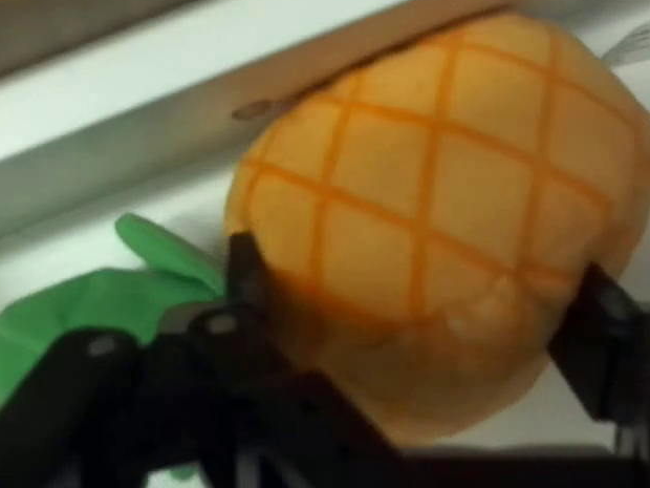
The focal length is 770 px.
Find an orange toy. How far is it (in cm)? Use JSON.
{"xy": [436, 197], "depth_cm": 14.5}
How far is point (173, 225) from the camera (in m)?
0.218
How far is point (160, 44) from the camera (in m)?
0.128
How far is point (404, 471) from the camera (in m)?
0.083
